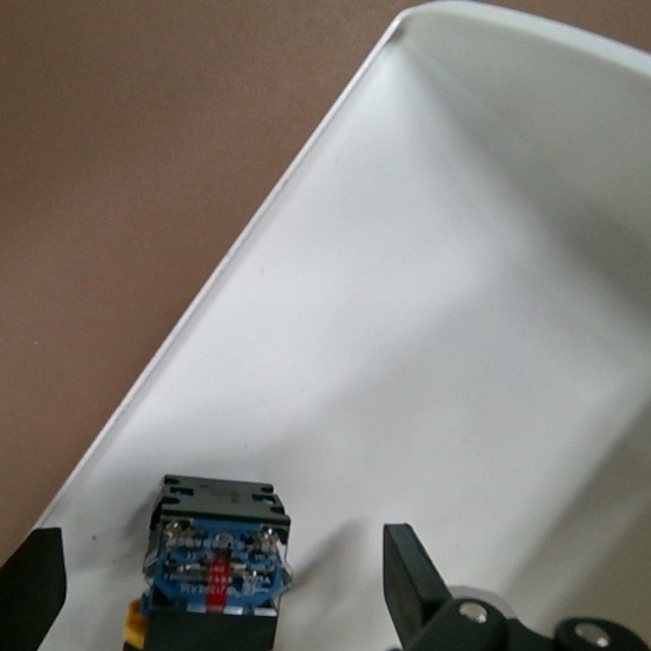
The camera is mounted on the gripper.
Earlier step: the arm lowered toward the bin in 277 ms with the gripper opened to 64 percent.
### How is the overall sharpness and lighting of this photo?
Slightly soft, with dim, uneven light

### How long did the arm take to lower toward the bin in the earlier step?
The arm took 277 ms to lower toward the bin.

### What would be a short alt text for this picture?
Small electrical part in a white bin between gripper fingers

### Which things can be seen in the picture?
A small black and blue electrical part with a bit of yellow, a white bin, black gripper fingers and a brown surface.

